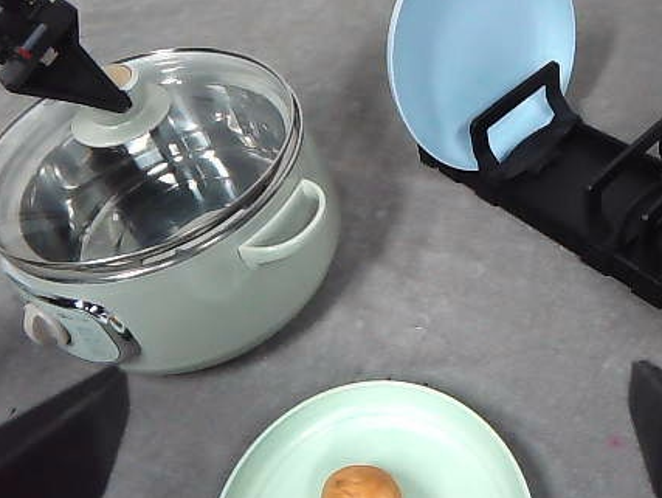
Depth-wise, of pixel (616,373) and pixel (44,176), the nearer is pixel (616,373).
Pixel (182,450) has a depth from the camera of fifty-two centimetres.
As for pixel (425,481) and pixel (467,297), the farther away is pixel (467,297).
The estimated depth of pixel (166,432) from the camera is fifty-three centimetres.
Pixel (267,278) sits fifty centimetres from the camera.
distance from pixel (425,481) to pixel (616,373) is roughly fifteen centimetres
